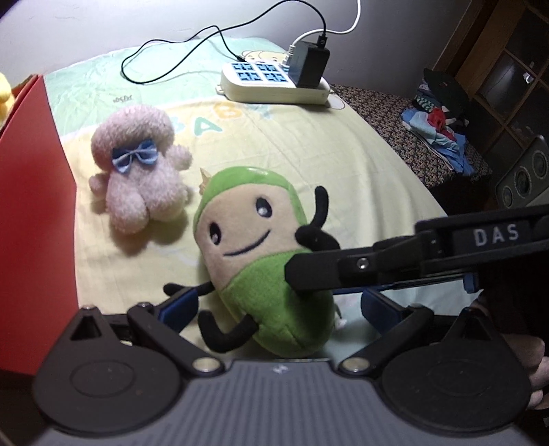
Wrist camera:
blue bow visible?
Yep

